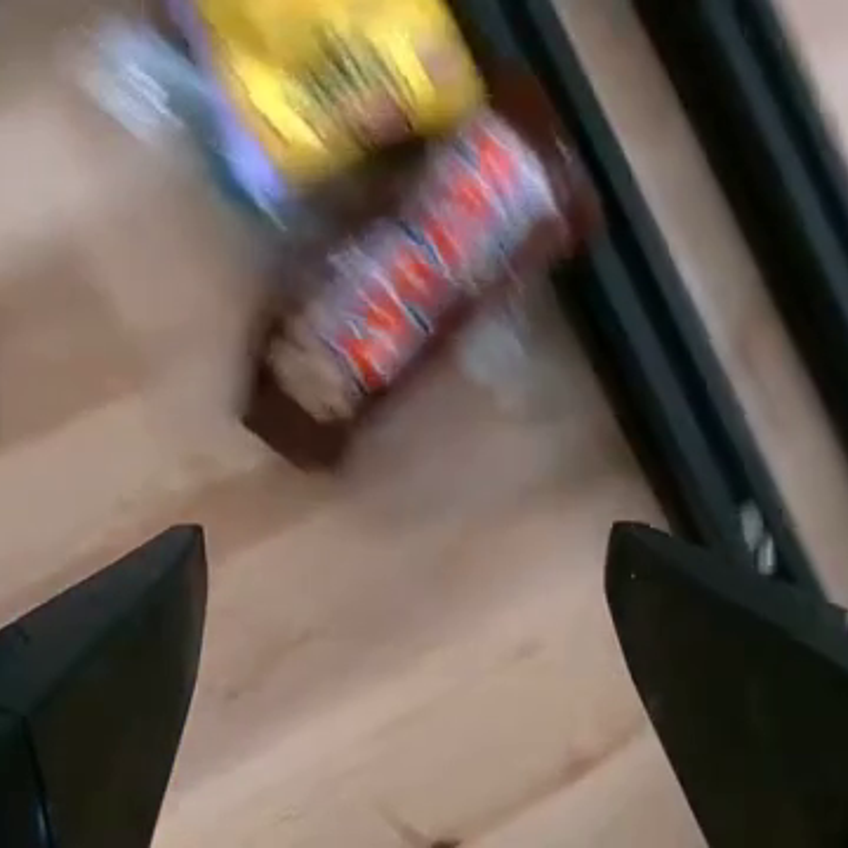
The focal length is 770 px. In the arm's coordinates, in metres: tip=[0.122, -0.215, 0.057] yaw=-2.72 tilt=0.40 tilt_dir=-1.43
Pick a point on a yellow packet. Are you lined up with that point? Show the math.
Yellow packet: at (347, 74)
Where the gripper would land: (353, 511)
Error right in the picture ~ -0.006 m
Error up in the picture ~ 0.092 m
Picture right, in the arm's axes = (cos(yaw), sin(yaw)) = (cos(-2.72), sin(-2.72)) = (-0.912, -0.409)
Picture up, in the arm's axes = (-sin(yaw), cos(yaw)) = (0.409, -0.912)
Move = error right * picture right + error up * picture up = -0.006 * (-0.912, -0.409) + 0.092 * (0.409, -0.912) = (0.043, -0.081) m
New position = tip + move = (0.122, -0.215) + (0.043, -0.081) = (0.165, -0.296) m
Length of the move = sqrt(0.043**2 + (-0.081)**2) = 0.092 m
Lined up (within 0.02 m)? 0.092 >= 0.02, so no
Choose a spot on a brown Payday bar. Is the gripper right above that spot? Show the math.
Brown Payday bar: at (484, 220)
Where the gripper would land: (353, 511)
Error right in the picture ~ 0.022 m
Error up in the picture ~ 0.062 m
Picture right, in the arm's axes = (cos(yaw), sin(yaw)) = (cos(-2.72), sin(-2.72)) = (-0.912, -0.409)
Picture up, in the arm's axes = (-sin(yaw), cos(yaw)) = (0.409, -0.912)
Move = error right * picture right + error up * picture up = 0.022 * (-0.912, -0.409) + 0.062 * (0.409, -0.912) = (0.005, -0.066) m
New position = tip + move = (0.122, -0.215) + (0.005, -0.066) = (0.127, -0.281) m
Length of the move = sqrt(0.005**2 + (-0.066)**2) = 0.066 m
Lined up (within 0.02 m)? 0.066 >= 0.02, so no
